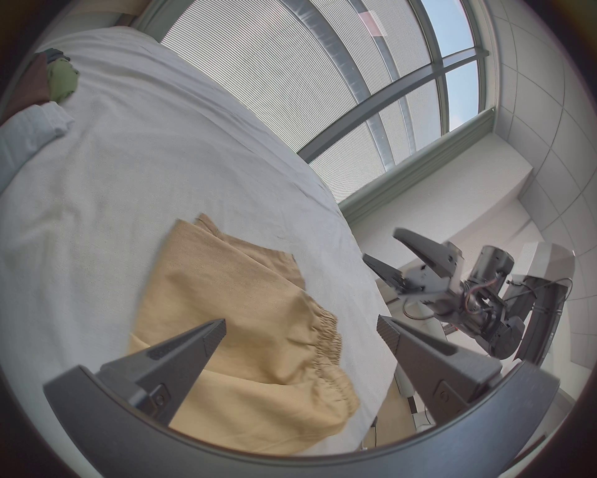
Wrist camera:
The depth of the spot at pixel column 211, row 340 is 7 centimeters.
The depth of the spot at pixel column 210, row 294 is 13 centimeters.
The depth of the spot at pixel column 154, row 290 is 10 centimeters.
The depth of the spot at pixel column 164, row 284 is 10 centimeters.
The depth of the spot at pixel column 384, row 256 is 169 centimeters.
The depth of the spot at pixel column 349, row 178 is 156 centimeters.
